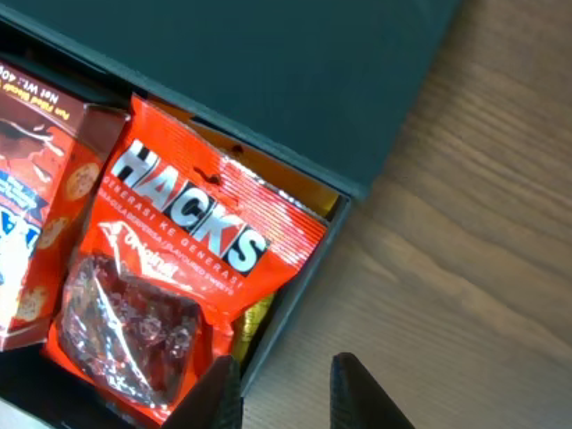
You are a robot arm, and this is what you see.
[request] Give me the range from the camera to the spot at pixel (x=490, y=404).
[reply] 283 millimetres.
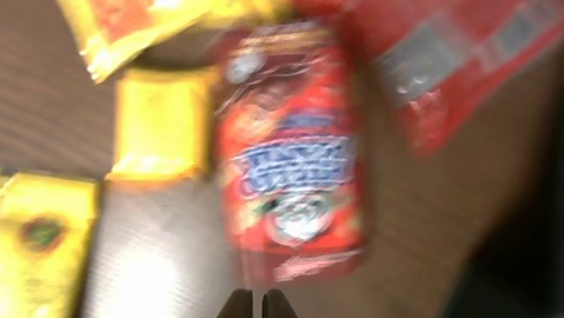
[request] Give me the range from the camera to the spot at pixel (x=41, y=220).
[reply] 232 millimetres.
